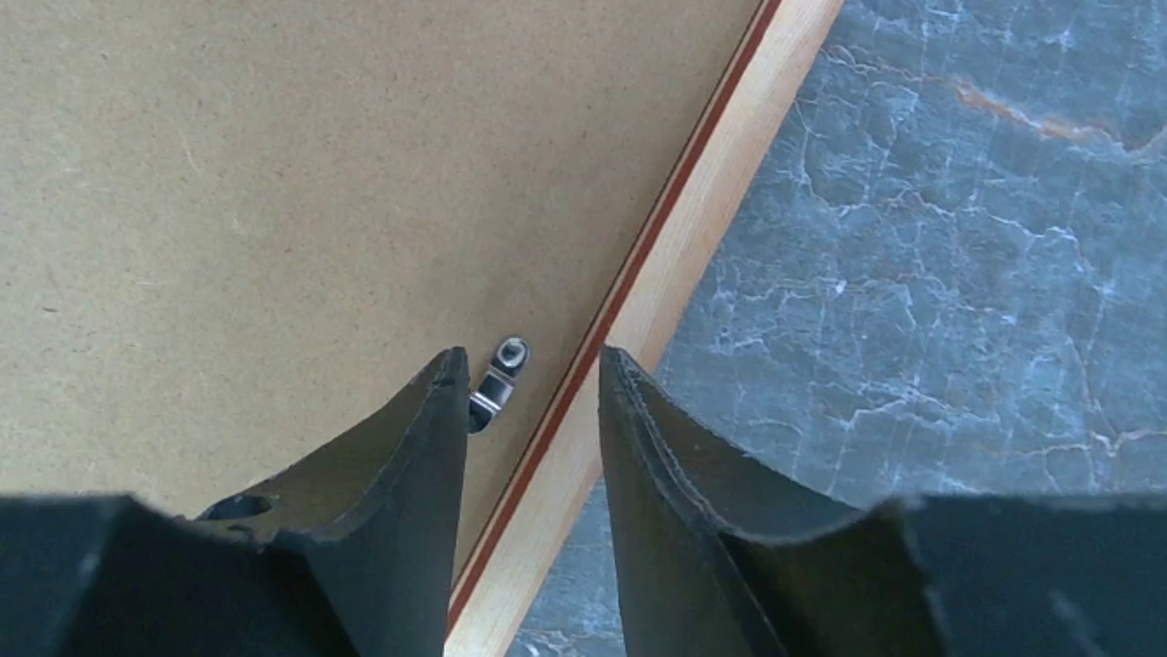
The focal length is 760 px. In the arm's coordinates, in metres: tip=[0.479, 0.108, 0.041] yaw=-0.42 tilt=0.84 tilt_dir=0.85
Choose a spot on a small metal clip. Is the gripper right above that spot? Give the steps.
Small metal clip: at (497, 382)
Spot straight below the gripper: (502, 343)
Offset right in the picture ≈ -0.001 m
Offset up in the picture ≈ -0.009 m
Picture right, in the arm's axes = (cos(yaw), sin(yaw)) = (cos(-0.42), sin(-0.42)) = (0.913, -0.408)
Picture up, in the arm's axes = (-sin(yaw), cos(yaw)) = (0.408, 0.913)
Move = offset right × picture right + offset up × picture up = -0.001 × (0.913, -0.408) + (-0.009) × (0.408, 0.913) = (-0.005, -0.008) m
Goal = tip + move = (0.479, 0.108) + (-0.005, -0.008) = (0.474, 0.100) m
Length of the move = √((-0.005)² + (-0.008)²) = 0.009 m
Lined up (within 0.02 m)? 0.009 < 0.02, so yes
